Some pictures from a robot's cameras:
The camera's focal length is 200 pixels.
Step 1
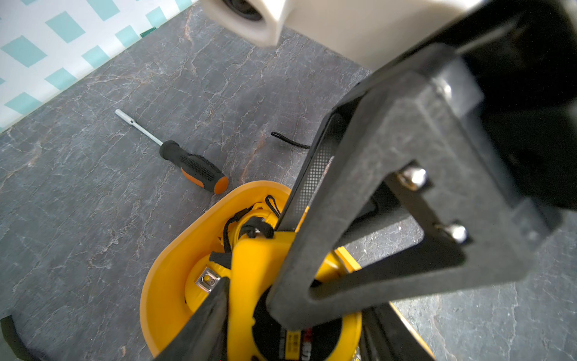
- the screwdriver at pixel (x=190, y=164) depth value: 241 mm
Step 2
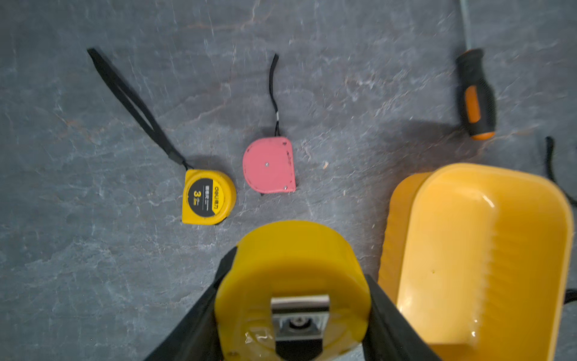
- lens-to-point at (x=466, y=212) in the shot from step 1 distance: 54 mm
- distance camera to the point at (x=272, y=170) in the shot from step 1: 271 mm
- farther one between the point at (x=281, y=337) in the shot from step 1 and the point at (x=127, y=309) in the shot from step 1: the point at (x=127, y=309) in the shot from step 1
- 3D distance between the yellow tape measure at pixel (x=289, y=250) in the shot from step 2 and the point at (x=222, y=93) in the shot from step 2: 221 mm
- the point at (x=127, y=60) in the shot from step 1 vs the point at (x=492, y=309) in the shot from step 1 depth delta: 99 mm
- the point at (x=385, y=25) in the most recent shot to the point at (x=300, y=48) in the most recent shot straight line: 108 mm
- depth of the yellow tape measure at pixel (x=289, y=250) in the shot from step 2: 68 mm
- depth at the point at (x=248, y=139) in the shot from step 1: 285 mm
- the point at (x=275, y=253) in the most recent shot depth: 67 mm
